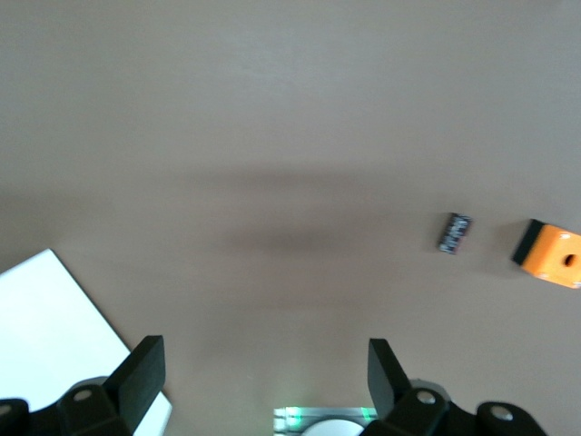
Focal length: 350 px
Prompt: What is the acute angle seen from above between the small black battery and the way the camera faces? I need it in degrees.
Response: 22

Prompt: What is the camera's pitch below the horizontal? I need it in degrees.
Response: 73

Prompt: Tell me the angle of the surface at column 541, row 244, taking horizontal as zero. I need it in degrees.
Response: 87

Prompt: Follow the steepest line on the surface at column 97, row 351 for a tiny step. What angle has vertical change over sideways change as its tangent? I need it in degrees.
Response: 90

